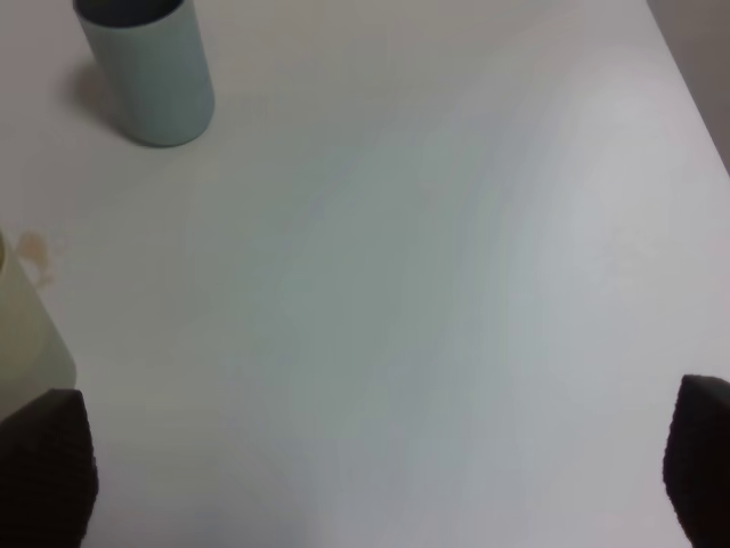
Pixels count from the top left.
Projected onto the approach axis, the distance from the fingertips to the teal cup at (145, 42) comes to 0.31 m.
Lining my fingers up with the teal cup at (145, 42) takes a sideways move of 0.13 m left.
